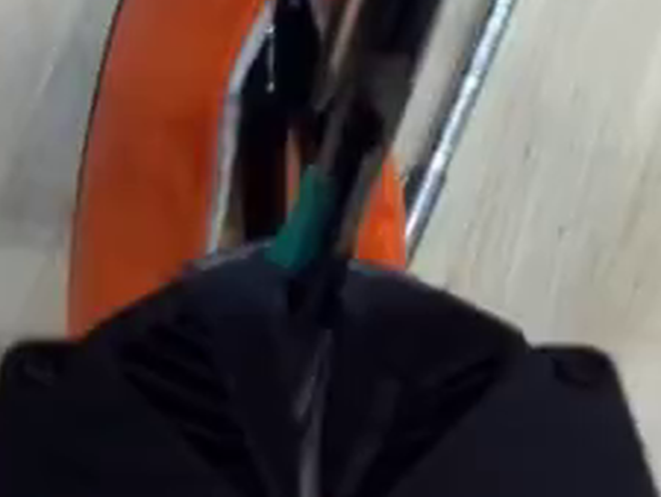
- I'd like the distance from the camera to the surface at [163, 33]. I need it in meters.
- approx. 0.295 metres
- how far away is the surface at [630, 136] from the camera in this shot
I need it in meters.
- approx. 0.404 metres
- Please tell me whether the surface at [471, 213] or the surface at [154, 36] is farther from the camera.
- the surface at [471, 213]
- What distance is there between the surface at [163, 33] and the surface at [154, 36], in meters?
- approx. 0.003 metres
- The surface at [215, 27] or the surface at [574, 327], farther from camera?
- the surface at [574, 327]
